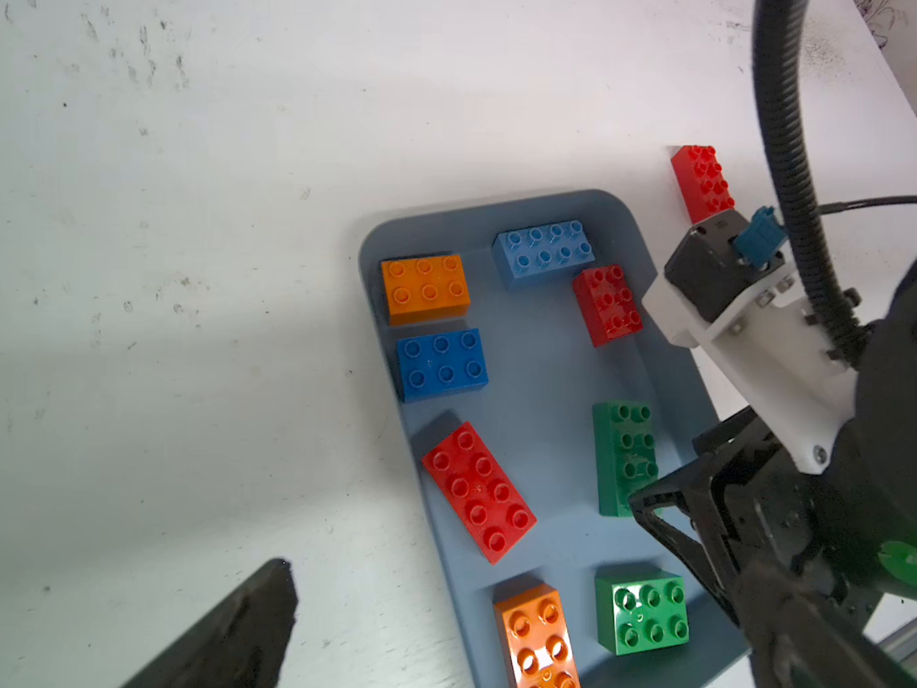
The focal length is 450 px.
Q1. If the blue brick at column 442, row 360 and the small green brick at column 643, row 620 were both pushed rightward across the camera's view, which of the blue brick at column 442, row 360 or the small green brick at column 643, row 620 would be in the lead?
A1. the small green brick

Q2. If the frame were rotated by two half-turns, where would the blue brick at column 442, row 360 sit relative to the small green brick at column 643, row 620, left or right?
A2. left

